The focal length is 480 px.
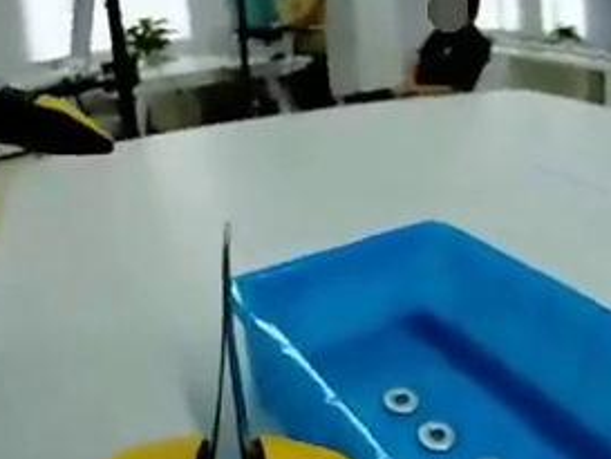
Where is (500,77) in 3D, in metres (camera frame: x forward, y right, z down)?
(2.904, 1.357, -0.999)

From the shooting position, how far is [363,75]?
4407mm

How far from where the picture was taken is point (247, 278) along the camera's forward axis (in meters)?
0.199

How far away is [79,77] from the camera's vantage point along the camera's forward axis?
0.725m

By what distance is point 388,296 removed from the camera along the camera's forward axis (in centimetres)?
24.1

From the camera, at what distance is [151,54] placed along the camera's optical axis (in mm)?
2902

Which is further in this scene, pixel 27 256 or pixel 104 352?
pixel 27 256

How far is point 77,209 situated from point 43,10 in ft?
13.071

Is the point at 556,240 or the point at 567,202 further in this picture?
the point at 567,202

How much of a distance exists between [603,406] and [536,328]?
0.048 metres

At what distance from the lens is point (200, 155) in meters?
0.596

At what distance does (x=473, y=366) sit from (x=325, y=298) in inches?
3.16

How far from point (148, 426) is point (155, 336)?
70 mm

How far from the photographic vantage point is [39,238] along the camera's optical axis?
0.370m

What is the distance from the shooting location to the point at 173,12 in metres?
3.866

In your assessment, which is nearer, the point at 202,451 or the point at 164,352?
the point at 202,451

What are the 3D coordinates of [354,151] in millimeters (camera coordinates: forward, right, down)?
(587, 63, -97)
